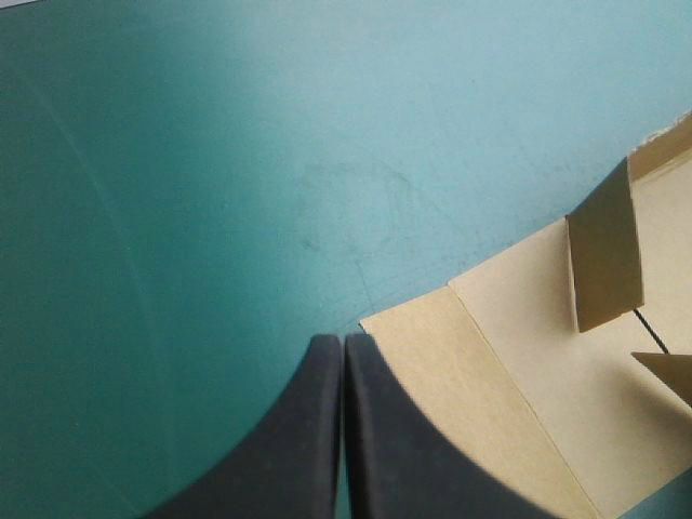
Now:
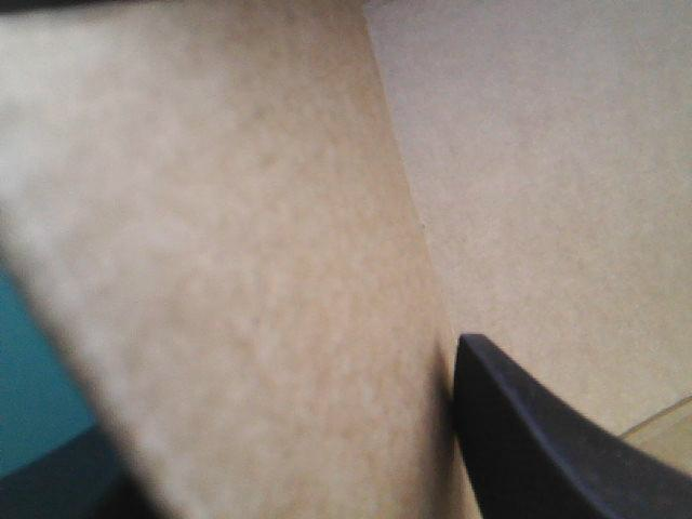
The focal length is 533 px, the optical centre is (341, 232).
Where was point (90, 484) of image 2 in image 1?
on the gripper
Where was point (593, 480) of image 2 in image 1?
on the gripper
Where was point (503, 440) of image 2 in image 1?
on the gripper
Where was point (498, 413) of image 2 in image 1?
on the gripper
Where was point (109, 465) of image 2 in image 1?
on the gripper
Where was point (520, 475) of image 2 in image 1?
on the gripper
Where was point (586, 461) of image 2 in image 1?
on the gripper
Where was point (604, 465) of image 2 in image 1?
on the gripper
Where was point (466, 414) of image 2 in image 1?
on the gripper
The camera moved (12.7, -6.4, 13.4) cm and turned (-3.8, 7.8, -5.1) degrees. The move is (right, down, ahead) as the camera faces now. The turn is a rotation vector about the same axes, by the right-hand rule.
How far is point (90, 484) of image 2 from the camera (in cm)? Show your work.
Match in image 1: it moves with the camera, so can't triangulate
Depth by eye ≈ 6.4 cm
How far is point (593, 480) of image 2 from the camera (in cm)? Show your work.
Match in image 1: it moves with the camera, so can't triangulate
Depth by eye ≈ 6.6 cm
